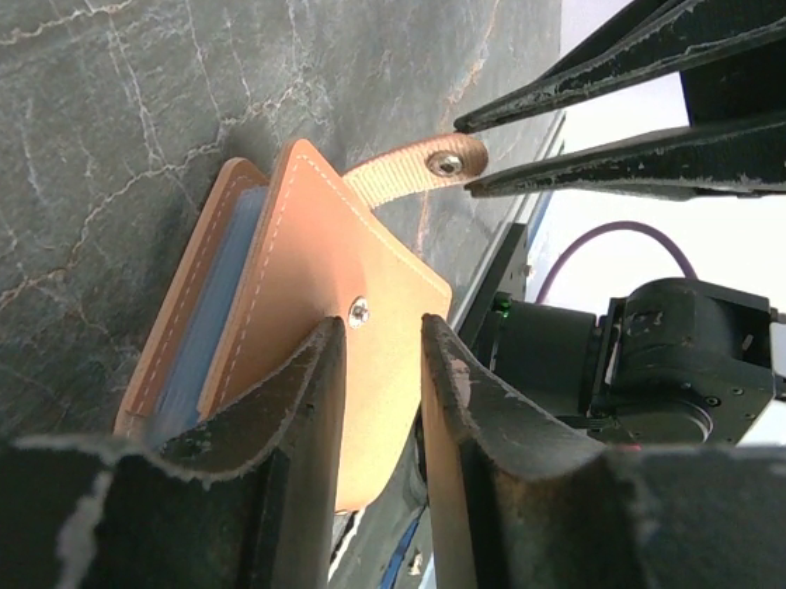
[request] What's the range from the camera to the card holder near (330, 265), in cm? Tell me briefly.
[reply] Close to 14.5cm.
[request] Would the gripper have to move left or right to meet the card holder near (330, 265)? Tell me briefly.
[reply] Left.
